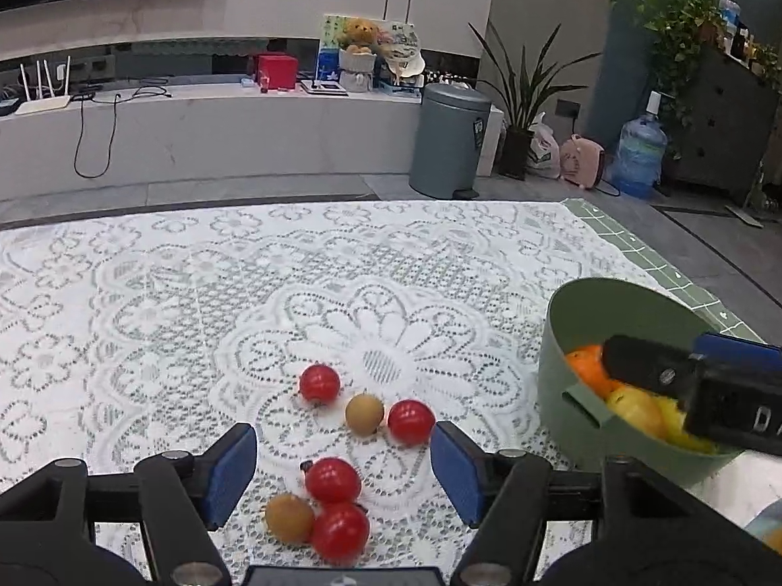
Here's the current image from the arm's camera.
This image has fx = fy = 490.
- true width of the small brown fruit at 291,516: 1.1 inches
